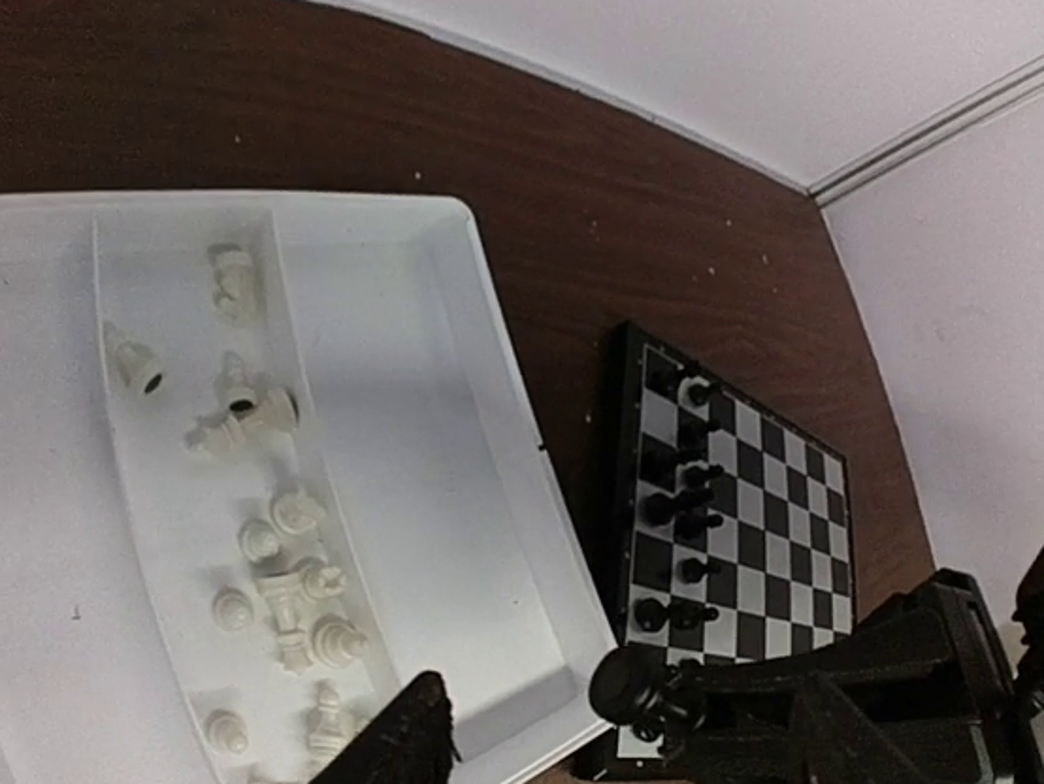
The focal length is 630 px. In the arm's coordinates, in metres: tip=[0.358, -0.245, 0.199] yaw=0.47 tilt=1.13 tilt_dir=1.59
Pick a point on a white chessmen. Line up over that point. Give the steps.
White chessmen: pixel (338, 643)
Spot straight below the gripper: (307, 682)
Offset right in the image ≈ 0.005 m
Offset up in the image ≈ 0.017 m
Image right, in the arm's axes = (cos(yaw), sin(yaw)) = (cos(0.47), sin(0.47)) = (0.892, 0.453)
Image up, in the arm's axes = (-sin(yaw), cos(yaw)) = (-0.453, 0.892)
Move = offset right × image right + offset up × image up = 0.005 × (0.892, 0.453) + 0.017 × (-0.453, 0.892) = (-0.003, 0.017) m
Goal = tip + move = (0.358, -0.245) + (-0.003, 0.017) = (0.355, -0.228) m
Distance to move = √((-0.003)² + 0.017²) = 0.017 m
Lined up to begin with (within 0.02 m)? 0.017 < 0.02, so yes
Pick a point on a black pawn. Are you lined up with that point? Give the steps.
Black pawn: pixel (651, 615)
Spot straight below the gripper: (307, 682)
Offset right in the image ≈ 0.175 m
Offset up in the image ≈ 0.053 m
Image right, in the arm's axes = (cos(yaw), sin(yaw)) = (cos(0.47), sin(0.47)) = (0.892, 0.453)
Image up, in the arm's axes = (-sin(yaw), cos(yaw)) = (-0.453, 0.892)
Move = offset right × image right + offset up × image up = 0.175 × (0.892, 0.453) + 0.053 × (-0.453, 0.892) = (0.132, 0.127) m
Goal = tip + move = (0.358, -0.245) + (0.132, 0.127) = (0.490, -0.118) m
Distance to move = √(0.132² + 0.127²) = 0.183 m
Lined up (within 0.02 m)? 0.183 ≥ 0.02, so no
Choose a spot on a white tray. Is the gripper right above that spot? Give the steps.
White tray: pixel (417, 440)
Spot straight below the gripper: (307, 682)
Offset right in the image ≈ 0.035 m
Offset up in the image ≈ 0.120 m
Image right, in the arm's axes = (cos(yaw), sin(yaw)) = (cos(0.47), sin(0.47)) = (0.892, 0.453)
Image up, in the arm's axes = (-sin(yaw), cos(yaw)) = (-0.453, 0.892)
Move = offset right × image right + offset up × image up = 0.035 × (0.892, 0.453) + 0.120 × (-0.453, 0.892) = (-0.023, 0.123) m
Goal = tip + move = (0.358, -0.245) + (-0.023, 0.123) = (0.335, -0.122) m
Distance to move = √((-0.023)² + 0.123²) = 0.125 m
Lined up (within 0.02 m)? 0.125 ≥ 0.02, so no
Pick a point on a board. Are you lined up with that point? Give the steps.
Board: pixel (781, 547)
Spot straight below the gripper: (307, 682)
Offset right in the image ≈ 0.317 m
Offset up in the image ≈ 0.116 m
Image right, in the arm's axes = (cos(yaw), sin(yaw)) = (cos(0.47), sin(0.47)) = (0.892, 0.453)
Image up, in the arm's axes = (-sin(yaw), cos(yaw)) = (-0.453, 0.892)
Move = offset right × image right + offset up × image up = 0.317 × (0.892, 0.453) + 0.116 × (-0.453, 0.892) = (0.230, 0.247) m
Goal = tip + move = (0.358, -0.245) + (0.230, 0.247) = (0.588, 0.002) m
Distance to move = √(0.230² + 0.247²) = 0.338 m
Lined up (within 0.02 m)? 0.338 ≥ 0.02, so no
